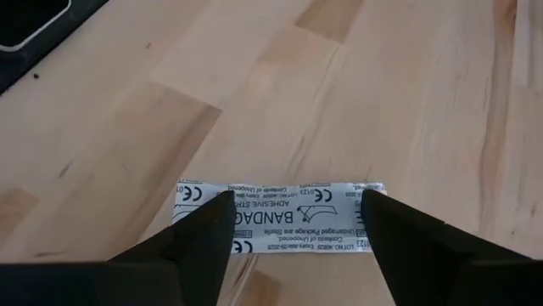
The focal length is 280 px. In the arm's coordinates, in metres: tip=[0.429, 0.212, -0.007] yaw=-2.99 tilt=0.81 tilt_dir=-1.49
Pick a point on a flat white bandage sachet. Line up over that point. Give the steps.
Flat white bandage sachet: at (280, 218)
Where the gripper would land: (304, 200)
Error right in the picture ≈ -0.009 m
Error up in the picture ≈ -0.009 m
Picture right, in the arm's axes = (cos(yaw), sin(yaw)) = (cos(-2.99), sin(-2.99)) = (-0.989, -0.151)
Picture up, in the arm's axes = (-sin(yaw), cos(yaw)) = (0.151, -0.989)
Move = error right · picture right + error up · picture up = -0.009 · (-0.989, -0.151) + (-0.009) · (0.151, -0.989) = (0.008, 0.010) m
Target = tip + move = (0.429, 0.212) + (0.008, 0.010) = (0.437, 0.222) m
Length of the move = √(0.008² + 0.010²) = 0.013 m
Lined up before the move (within 0.02 m)? 0.013 < 0.02, so yes
